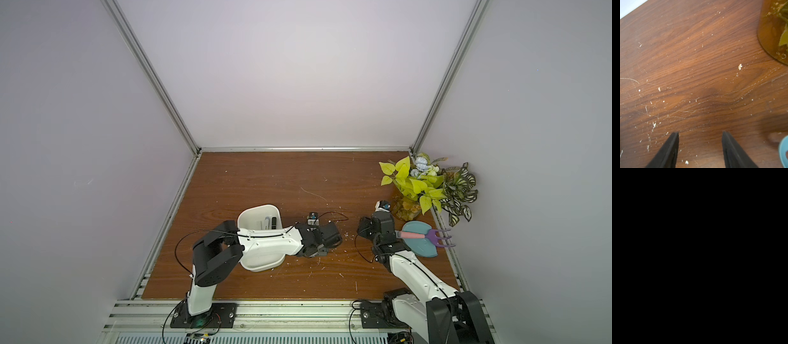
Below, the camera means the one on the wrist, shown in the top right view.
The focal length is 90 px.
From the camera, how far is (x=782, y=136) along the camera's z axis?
0.413 feet

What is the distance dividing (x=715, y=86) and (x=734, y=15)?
154mm

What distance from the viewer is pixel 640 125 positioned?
0.601 feet

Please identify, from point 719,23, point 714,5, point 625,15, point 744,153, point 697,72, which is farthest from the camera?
point 625,15

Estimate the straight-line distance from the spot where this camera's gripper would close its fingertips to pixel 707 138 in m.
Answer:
0.058

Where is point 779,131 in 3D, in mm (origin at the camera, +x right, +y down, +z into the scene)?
(95, 56, 129)

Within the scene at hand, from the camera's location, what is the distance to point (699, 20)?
23.5cm

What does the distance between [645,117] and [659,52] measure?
0.151 meters

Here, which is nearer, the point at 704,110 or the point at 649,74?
the point at 704,110

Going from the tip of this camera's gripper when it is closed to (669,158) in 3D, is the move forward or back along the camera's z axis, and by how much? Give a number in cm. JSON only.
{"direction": "back", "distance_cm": 3.0}

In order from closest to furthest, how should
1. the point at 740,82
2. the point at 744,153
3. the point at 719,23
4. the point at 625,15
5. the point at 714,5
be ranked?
the point at 744,153, the point at 740,82, the point at 719,23, the point at 714,5, the point at 625,15

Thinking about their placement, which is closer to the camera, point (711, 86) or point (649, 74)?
point (711, 86)

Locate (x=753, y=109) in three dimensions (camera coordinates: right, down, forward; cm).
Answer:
(7.1, 3.4, 14.4)

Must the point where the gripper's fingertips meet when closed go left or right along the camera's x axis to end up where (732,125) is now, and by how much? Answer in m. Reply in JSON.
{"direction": "right", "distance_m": 0.045}

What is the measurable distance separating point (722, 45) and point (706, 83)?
8.0 centimetres

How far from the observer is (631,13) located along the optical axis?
35.9 centimetres

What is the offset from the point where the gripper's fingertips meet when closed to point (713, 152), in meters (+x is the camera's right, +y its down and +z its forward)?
(0.017, 0.041, 0.044)

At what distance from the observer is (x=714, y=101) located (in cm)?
16.1

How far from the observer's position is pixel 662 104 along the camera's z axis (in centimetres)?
18.6

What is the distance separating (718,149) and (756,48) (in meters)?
0.164

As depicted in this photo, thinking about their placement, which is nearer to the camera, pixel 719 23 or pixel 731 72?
pixel 731 72

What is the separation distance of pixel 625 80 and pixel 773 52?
33.8 centimetres

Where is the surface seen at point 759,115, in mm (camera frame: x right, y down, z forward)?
(77, 42, 139)

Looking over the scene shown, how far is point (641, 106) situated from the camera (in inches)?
7.81

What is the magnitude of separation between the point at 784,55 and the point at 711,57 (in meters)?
0.110

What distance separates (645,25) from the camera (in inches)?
11.88

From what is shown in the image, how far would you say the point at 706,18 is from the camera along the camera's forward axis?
22.9 cm
